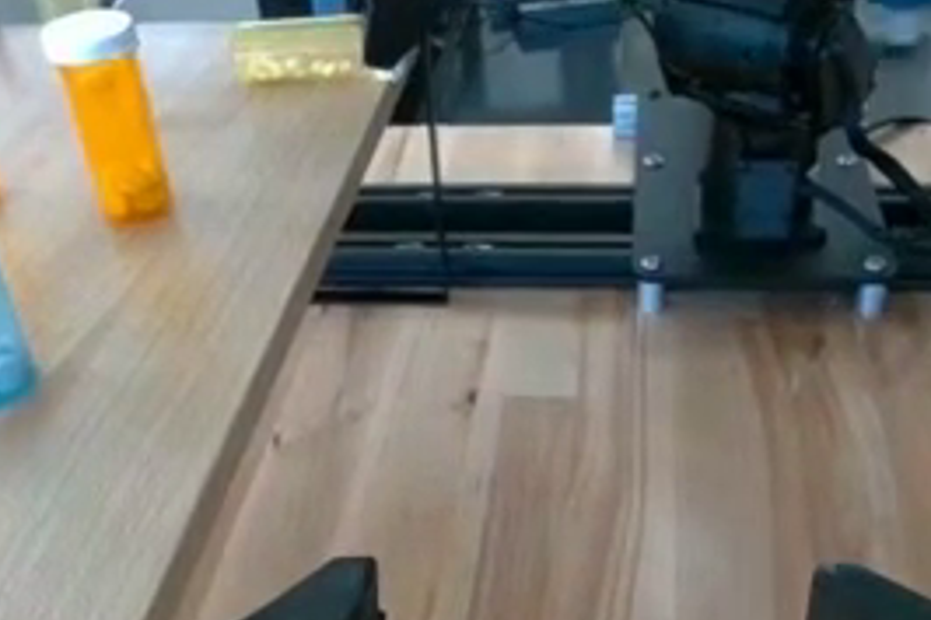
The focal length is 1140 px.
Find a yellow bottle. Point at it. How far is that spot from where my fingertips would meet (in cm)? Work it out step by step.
Where the fingertips would meet: pixel (617, 618), depth ≈ 11.0 cm
Yellow bottle: pixel (89, 40), depth ≈ 33.0 cm
Ahead = object depth - fingertip depth = 33.0 - 11.0 = 22.0 cm
Right of the fingertips ≈ -13.3 cm
Down from the fingertips ≈ -13.0 cm
Distance = √(ahead² + right² + down²) = √(22.0² + (-13.3)² + (-13.0)²) = 28.8 cm
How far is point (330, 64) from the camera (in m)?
0.45
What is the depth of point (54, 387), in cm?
29.8
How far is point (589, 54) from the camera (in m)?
2.52
